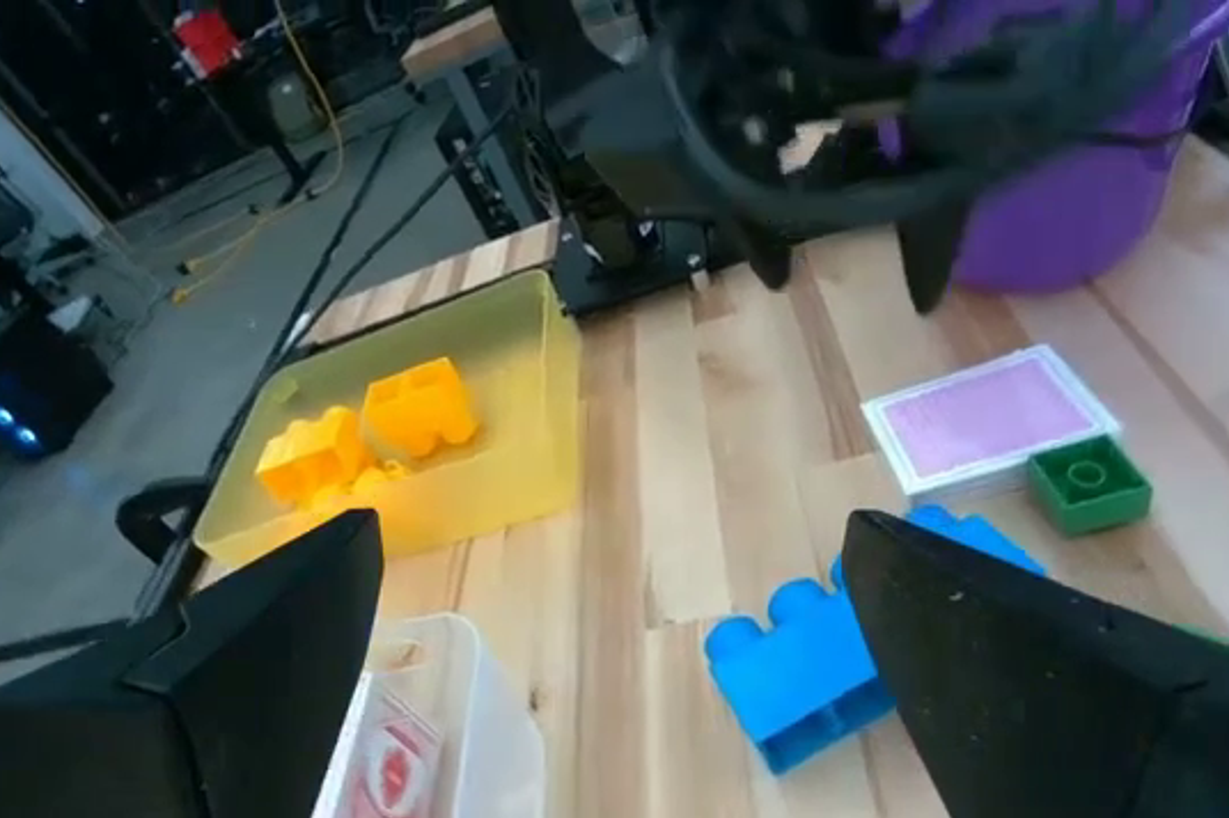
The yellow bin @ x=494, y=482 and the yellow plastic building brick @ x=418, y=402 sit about 11.1 cm from each other.
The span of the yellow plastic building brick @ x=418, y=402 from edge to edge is 6.9 cm.
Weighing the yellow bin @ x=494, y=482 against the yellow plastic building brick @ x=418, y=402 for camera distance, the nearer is the yellow bin.
